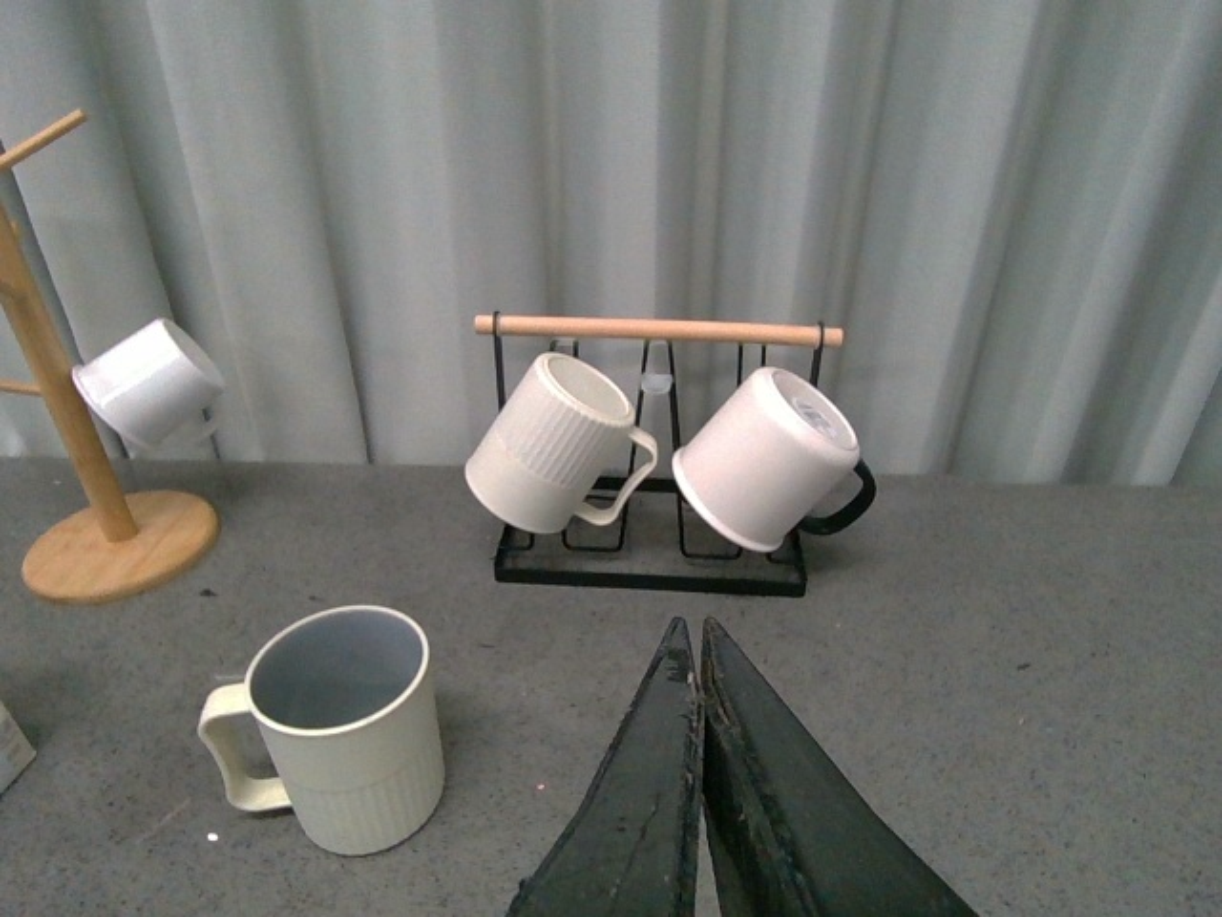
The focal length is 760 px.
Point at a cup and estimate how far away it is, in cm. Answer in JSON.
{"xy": [337, 692], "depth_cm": 39.8}
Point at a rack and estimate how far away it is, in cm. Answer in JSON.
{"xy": [676, 554], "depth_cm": 58.4}
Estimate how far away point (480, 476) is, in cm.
50.3
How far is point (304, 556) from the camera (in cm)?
58.3
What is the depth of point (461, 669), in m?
0.482
